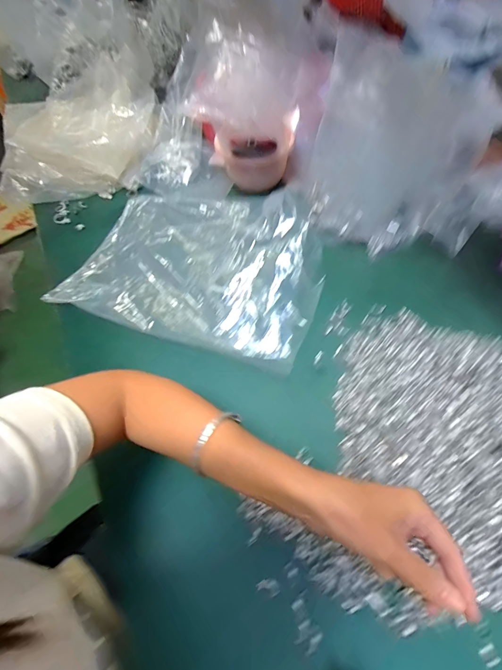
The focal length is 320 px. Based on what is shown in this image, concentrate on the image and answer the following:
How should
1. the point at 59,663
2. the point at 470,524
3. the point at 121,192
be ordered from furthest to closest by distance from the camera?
the point at 121,192 > the point at 470,524 > the point at 59,663

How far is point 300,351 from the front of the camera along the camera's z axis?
462 millimetres

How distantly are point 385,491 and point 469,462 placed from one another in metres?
0.180

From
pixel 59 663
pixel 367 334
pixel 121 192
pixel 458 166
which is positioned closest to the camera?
pixel 59 663

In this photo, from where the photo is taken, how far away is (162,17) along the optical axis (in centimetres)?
80.3

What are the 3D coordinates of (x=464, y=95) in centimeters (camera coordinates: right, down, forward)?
(38.4, -42.9, 58.2)

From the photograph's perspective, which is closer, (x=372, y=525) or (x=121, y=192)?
(x=372, y=525)

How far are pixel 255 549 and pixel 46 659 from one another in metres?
0.206

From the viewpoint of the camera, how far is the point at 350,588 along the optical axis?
0.320 m

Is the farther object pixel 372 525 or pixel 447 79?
pixel 447 79

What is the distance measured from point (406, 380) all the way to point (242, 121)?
1.670 feet

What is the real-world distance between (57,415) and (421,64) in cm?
79.3

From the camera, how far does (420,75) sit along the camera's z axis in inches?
23.10

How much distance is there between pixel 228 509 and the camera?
1.175 ft

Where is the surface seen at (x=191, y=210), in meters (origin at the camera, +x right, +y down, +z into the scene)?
(-0.101, -0.212, 0.551)

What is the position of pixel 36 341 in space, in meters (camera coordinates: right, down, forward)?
(-0.903, 0.027, 1.362)

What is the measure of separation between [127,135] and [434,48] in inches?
23.99

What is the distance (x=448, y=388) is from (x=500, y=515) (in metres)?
0.133

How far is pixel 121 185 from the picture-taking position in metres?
0.652

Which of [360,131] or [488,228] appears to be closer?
[488,228]

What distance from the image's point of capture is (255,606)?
0.323 meters

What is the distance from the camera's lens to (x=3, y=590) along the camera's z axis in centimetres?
18.4

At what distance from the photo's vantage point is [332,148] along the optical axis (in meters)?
0.563
